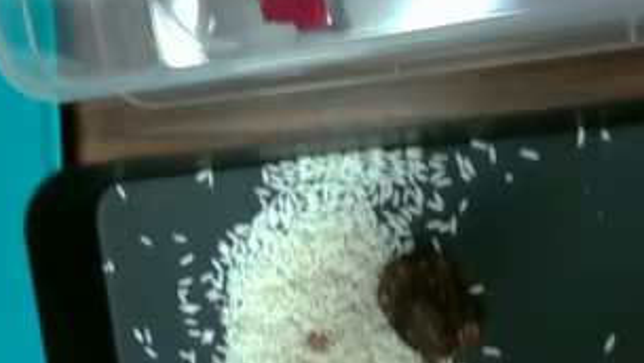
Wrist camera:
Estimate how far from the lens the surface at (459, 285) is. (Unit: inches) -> Looks like 10.6 inches.
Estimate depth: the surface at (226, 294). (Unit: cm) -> Maybe 28.8 centimetres.
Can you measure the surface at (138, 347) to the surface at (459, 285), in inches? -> I get 5.6 inches.
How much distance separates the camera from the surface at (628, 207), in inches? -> It's about 10.4 inches away.
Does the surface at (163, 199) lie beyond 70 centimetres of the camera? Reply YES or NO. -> NO.
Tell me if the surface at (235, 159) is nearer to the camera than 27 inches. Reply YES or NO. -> YES.
